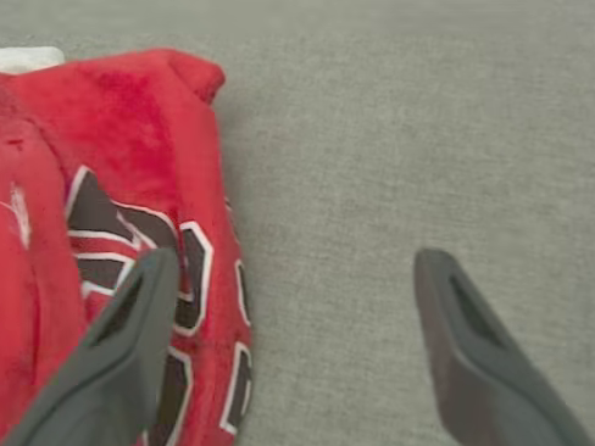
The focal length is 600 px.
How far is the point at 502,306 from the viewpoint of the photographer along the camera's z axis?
0.706ft

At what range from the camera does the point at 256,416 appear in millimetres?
197

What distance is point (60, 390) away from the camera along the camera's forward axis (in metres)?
0.077

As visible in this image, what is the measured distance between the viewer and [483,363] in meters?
0.081

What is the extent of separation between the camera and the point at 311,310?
219 millimetres

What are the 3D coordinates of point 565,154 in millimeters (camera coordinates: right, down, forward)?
(116, -30, 259)

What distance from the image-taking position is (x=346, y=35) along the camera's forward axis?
0.323 metres

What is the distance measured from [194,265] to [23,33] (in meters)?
0.224

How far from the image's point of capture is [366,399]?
19.9cm

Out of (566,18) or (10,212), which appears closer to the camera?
(10,212)

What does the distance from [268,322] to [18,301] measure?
0.299 ft

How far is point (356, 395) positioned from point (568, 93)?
183 mm

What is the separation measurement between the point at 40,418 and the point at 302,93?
23.9cm

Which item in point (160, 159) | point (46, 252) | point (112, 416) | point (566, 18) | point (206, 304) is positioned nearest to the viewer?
point (112, 416)

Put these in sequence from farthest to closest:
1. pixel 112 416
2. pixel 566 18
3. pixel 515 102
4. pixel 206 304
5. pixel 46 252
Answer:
pixel 566 18 → pixel 515 102 → pixel 206 304 → pixel 46 252 → pixel 112 416

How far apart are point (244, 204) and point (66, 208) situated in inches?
3.16

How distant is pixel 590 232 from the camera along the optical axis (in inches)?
9.18

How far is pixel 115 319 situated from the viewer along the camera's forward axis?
9.1cm

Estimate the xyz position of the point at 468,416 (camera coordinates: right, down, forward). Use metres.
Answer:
(0.024, 0.027, 0.083)

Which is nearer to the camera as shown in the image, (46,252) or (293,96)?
(46,252)

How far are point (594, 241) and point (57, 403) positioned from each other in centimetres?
21.3

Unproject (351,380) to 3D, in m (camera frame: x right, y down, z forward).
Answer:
(0.019, 0.054, 0.203)

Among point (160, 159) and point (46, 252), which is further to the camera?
point (160, 159)
